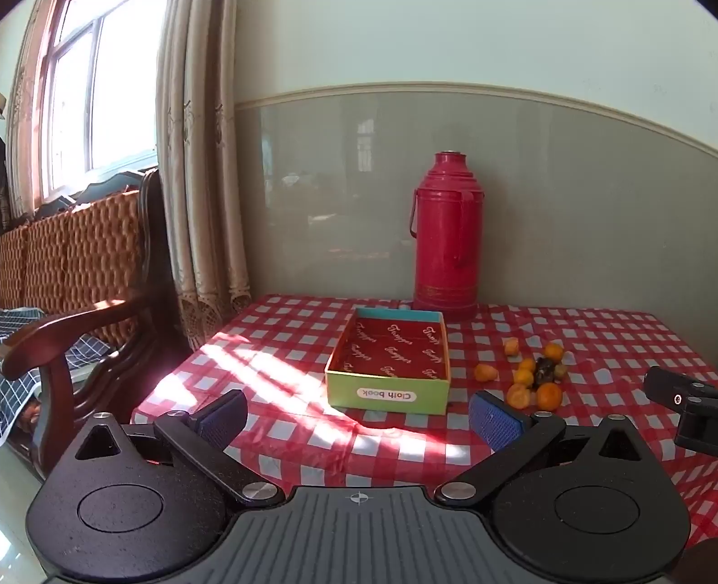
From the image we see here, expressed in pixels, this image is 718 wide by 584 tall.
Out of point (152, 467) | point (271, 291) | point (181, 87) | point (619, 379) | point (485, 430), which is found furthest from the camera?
point (271, 291)

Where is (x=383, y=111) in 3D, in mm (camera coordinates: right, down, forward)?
(59, -449, 757)

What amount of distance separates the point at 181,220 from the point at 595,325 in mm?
1064

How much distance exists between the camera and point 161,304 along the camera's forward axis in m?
0.846

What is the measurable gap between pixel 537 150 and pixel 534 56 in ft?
0.893

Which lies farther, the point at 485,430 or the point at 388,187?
the point at 388,187

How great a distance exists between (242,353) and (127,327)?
0.521 meters

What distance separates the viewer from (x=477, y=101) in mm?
701

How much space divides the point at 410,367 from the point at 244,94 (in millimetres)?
845

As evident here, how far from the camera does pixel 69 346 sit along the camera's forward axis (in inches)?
20.29

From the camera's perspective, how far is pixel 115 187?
0.876 m

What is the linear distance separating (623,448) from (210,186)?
91.4cm

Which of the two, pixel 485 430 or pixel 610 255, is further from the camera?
pixel 610 255

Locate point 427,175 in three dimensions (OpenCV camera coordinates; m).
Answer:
(0.145, -0.247, 0.678)

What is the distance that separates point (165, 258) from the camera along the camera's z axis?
0.863m

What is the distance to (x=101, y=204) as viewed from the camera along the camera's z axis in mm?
851

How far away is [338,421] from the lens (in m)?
0.425

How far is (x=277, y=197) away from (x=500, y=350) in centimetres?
67.1

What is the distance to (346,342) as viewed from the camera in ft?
1.899

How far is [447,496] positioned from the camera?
0.058 m

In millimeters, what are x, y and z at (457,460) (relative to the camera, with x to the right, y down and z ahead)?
(116, 196, 349)

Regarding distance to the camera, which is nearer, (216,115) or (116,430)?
(116,430)

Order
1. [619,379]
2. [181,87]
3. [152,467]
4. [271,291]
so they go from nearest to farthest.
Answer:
[152,467] < [619,379] < [181,87] < [271,291]
